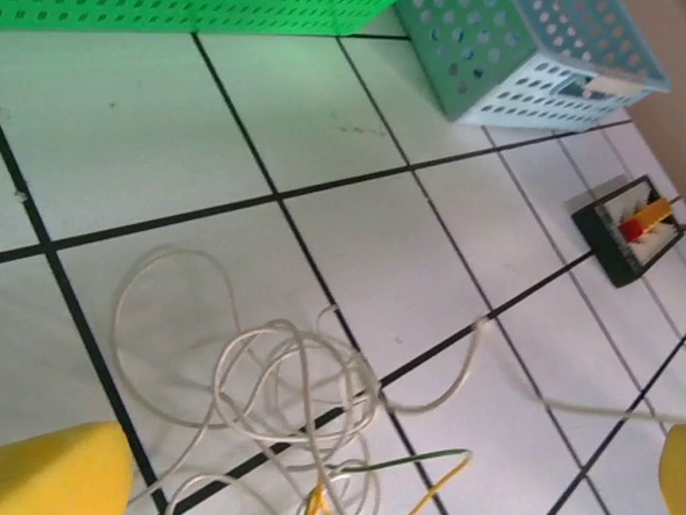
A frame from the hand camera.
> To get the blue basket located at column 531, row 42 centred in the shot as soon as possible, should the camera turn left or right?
right
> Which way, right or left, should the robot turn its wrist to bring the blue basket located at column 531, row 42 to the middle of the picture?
right
